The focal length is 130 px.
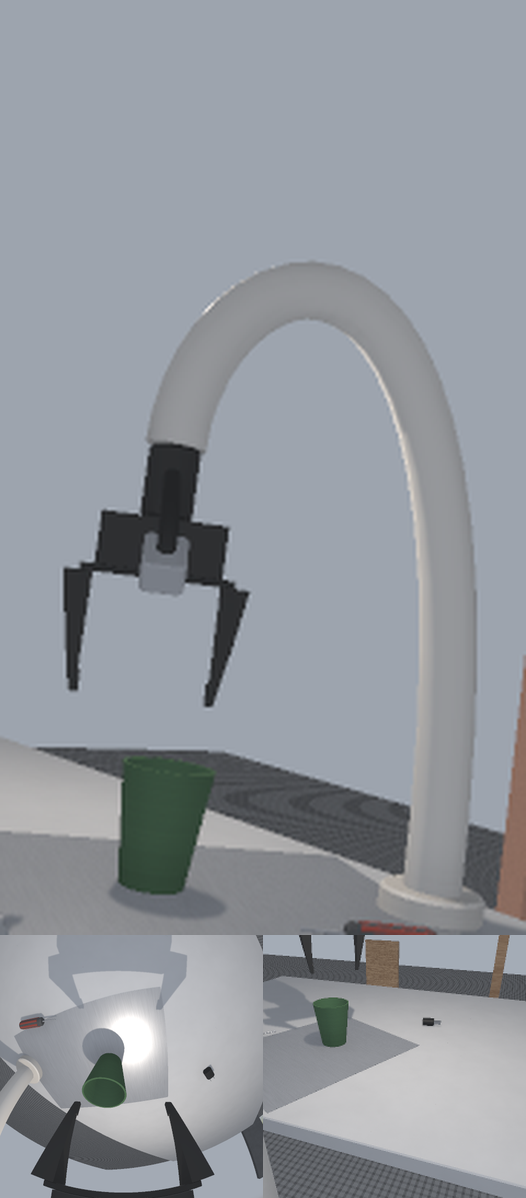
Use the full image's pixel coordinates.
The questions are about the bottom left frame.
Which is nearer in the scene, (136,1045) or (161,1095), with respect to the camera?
(136,1045)

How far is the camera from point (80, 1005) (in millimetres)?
211

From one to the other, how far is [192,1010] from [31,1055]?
0.400m

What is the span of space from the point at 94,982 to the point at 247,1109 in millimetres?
877

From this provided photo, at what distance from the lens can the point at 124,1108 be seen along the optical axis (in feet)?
1.285

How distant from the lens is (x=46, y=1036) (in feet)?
0.790

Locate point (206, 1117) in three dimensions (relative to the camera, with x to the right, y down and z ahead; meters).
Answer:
(0.325, 0.216, 0.461)

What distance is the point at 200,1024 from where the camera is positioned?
23.8 centimetres

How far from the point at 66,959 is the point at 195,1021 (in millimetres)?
282

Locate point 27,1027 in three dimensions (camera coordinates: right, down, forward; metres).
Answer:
(-0.222, -0.085, 0.204)

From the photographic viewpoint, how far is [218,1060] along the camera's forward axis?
294 millimetres

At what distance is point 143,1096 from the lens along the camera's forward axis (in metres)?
0.359

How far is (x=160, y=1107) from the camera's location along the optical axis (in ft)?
1.288

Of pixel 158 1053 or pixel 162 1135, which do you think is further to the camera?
pixel 162 1135

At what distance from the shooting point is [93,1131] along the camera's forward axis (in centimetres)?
190.2

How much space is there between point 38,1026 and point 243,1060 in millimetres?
551

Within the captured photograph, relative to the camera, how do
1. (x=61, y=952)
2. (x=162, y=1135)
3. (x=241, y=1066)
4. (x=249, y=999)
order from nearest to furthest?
(x=61, y=952), (x=249, y=999), (x=241, y=1066), (x=162, y=1135)
